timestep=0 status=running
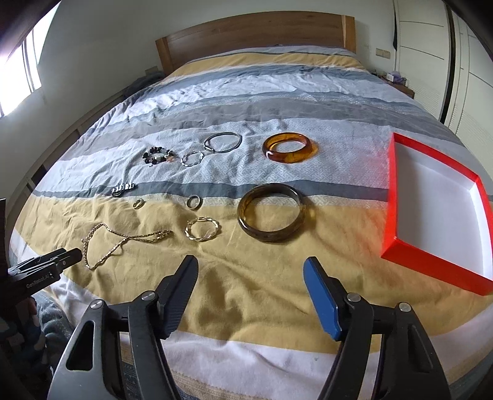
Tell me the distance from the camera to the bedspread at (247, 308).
about 14.7 cm

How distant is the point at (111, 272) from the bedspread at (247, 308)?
about 16.3 cm

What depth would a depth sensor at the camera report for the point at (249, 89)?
about 56.3 cm

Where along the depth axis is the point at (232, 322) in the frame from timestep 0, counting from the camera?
about 14.2 cm

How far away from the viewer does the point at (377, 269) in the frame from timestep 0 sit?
about 14.5 cm

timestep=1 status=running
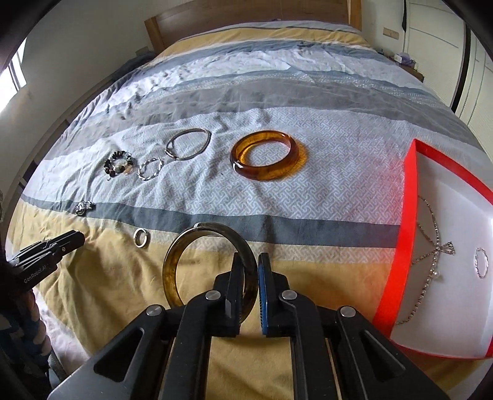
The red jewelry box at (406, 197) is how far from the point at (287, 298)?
about 15.6 cm

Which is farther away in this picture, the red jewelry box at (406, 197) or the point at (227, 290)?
the red jewelry box at (406, 197)

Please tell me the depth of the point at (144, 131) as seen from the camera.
about 28.9 cm

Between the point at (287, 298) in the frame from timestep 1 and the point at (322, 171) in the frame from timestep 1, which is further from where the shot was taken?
the point at (322, 171) in the frame from timestep 1

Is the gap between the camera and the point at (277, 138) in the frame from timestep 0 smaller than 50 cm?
yep

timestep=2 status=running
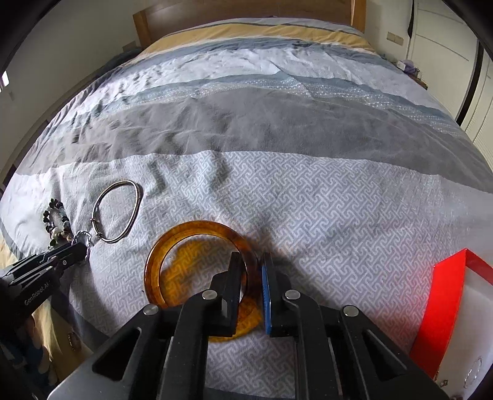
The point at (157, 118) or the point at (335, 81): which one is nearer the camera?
the point at (157, 118)

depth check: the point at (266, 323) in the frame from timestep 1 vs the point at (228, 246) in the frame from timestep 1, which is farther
the point at (228, 246) in the frame from timestep 1

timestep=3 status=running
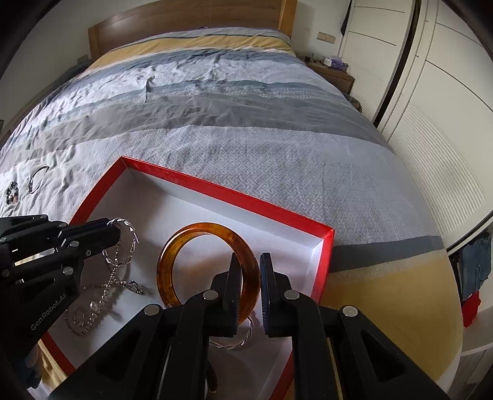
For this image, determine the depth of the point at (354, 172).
about 21.8 cm

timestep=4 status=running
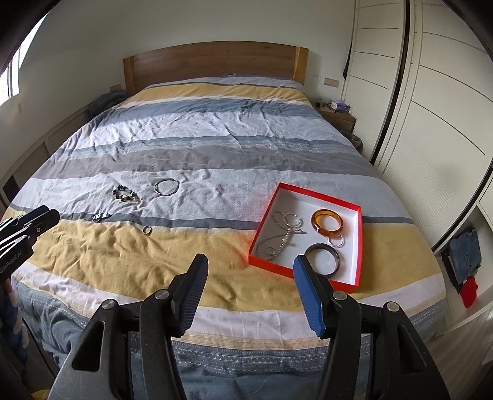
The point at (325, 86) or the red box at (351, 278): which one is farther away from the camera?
the point at (325, 86)

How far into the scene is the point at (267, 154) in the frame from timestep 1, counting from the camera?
about 20.5 cm

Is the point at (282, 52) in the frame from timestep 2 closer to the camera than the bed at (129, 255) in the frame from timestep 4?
nope

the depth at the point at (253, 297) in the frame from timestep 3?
about 10.5 cm

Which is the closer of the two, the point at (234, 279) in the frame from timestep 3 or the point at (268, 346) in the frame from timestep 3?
the point at (234, 279) in the frame from timestep 3

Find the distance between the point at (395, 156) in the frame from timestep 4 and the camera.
about 107.3 cm

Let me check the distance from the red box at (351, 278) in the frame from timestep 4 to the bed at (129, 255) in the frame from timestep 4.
about 43.1 cm

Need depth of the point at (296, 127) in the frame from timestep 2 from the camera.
about 18.0 cm

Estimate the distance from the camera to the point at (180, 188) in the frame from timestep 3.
about 15.8 cm

